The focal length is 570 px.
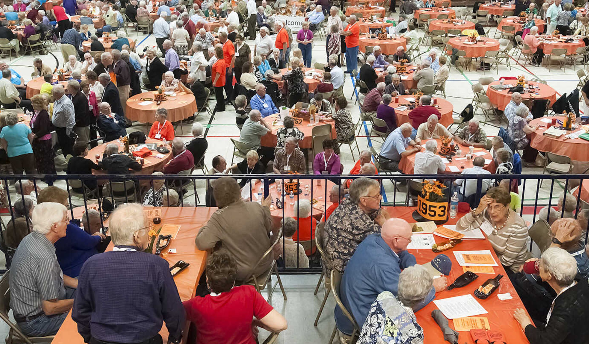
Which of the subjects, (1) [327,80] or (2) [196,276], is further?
(1) [327,80]

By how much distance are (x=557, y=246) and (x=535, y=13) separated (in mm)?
17950

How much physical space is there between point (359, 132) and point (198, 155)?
406cm

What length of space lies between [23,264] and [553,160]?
7727 millimetres

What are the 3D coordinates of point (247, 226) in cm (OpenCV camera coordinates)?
(-37, 42, 440)

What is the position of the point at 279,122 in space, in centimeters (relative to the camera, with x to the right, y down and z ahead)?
(-26, -83, 947)

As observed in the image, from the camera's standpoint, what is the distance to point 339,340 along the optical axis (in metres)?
4.26

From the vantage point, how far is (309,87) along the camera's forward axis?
39.0 feet

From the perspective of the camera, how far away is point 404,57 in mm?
13219

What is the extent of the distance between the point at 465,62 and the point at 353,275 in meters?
13.3

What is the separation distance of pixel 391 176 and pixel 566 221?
147 cm

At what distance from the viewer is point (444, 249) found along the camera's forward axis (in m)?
4.49

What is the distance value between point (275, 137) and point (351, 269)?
5.25 metres

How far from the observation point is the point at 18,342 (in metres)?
4.31

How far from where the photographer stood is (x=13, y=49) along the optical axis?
712 inches

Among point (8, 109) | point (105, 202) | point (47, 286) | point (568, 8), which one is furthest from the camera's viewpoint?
point (568, 8)

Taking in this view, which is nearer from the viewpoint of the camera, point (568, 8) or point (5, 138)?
point (5, 138)

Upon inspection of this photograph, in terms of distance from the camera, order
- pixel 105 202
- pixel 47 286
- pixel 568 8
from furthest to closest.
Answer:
1. pixel 568 8
2. pixel 105 202
3. pixel 47 286

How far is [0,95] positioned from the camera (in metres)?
11.0

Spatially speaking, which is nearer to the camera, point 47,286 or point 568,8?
point 47,286

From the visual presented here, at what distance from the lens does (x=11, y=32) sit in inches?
665

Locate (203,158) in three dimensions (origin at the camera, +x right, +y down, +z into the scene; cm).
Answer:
(-139, -21, 863)

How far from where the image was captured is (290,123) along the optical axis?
28.0 feet
